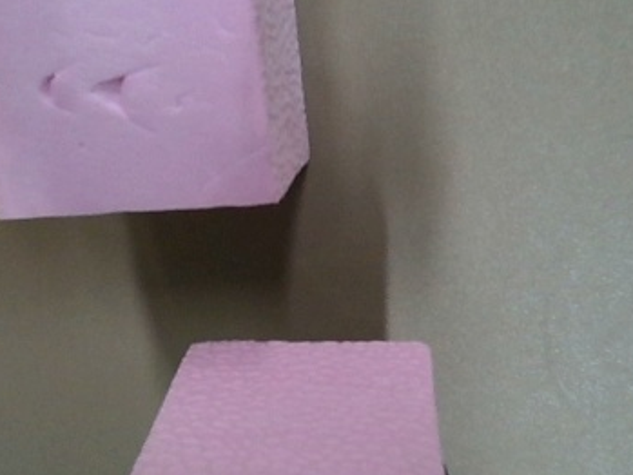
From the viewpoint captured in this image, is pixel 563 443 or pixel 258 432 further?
pixel 563 443

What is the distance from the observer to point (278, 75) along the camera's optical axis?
0.157 metres

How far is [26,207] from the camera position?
0.151 meters

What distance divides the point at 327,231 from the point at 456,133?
0.046m

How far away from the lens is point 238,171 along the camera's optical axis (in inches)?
5.63

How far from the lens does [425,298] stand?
20.6 centimetres

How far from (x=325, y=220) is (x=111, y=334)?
7.8 centimetres

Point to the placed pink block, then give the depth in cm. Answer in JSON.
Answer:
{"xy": [120, 58], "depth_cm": 14.0}

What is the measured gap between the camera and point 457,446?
218 millimetres

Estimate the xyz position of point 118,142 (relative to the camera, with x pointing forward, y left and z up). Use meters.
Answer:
(0.145, 0.040, 0.019)

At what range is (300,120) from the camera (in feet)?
0.604

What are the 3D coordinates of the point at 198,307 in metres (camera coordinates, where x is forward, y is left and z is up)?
(0.216, 0.036, -0.021)

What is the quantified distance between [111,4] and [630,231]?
0.145 meters

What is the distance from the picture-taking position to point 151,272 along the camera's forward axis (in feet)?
0.704

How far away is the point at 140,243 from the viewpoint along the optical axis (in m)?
0.212

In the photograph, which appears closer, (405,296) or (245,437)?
(245,437)

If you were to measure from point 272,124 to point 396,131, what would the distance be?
58mm
